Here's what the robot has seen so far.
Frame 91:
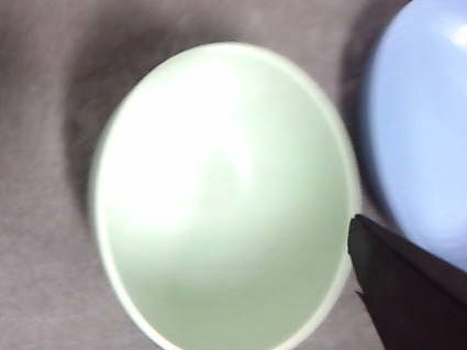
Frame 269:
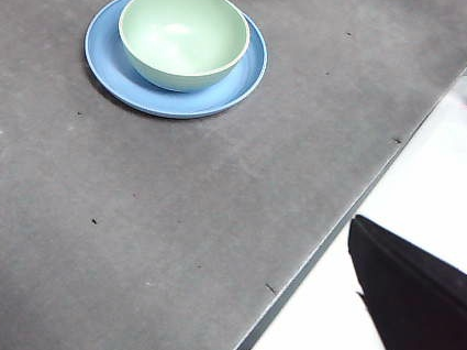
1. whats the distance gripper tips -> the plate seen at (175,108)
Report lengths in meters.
0.389 m
